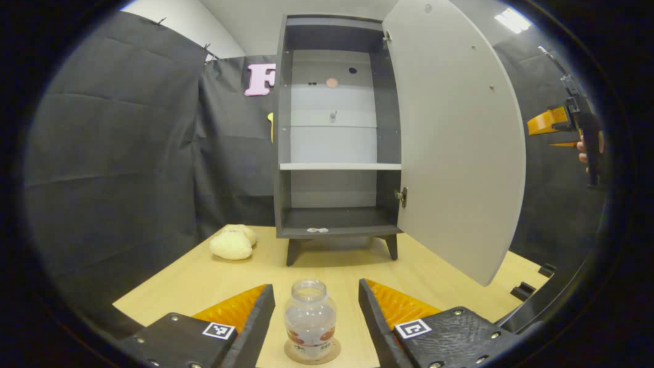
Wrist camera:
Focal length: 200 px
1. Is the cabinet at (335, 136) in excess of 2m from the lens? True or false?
False
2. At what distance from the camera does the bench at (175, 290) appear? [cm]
32.9cm
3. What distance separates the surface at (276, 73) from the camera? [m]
0.470m
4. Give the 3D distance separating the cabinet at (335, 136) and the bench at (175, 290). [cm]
84.9cm
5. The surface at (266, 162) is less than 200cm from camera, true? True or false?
True
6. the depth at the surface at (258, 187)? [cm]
112.0cm
